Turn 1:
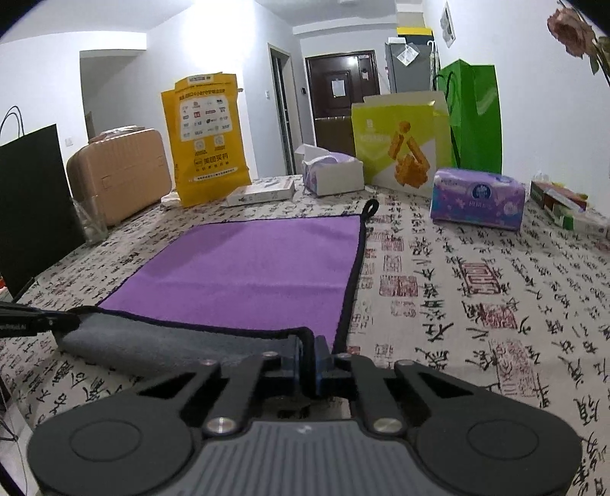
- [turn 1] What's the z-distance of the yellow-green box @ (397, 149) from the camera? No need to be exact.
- Its depth is about 46 cm.
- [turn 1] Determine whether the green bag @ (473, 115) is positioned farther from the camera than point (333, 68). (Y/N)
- N
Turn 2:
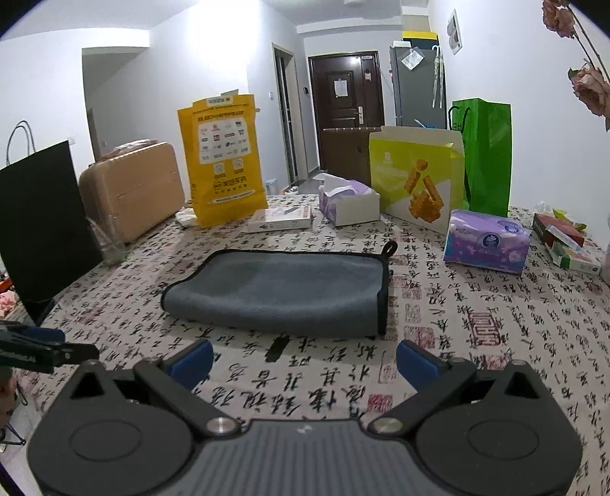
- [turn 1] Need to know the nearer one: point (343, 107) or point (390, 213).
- Looks like point (390, 213).
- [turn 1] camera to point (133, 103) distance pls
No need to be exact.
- The depth is 266 cm.
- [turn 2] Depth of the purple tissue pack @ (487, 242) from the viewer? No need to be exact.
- The purple tissue pack @ (487, 242) sits about 35 cm away.
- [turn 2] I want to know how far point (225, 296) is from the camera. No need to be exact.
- Around 35 cm.
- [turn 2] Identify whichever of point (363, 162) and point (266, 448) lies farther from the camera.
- Looks like point (363, 162).
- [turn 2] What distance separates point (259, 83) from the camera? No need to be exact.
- It's about 254 cm away.
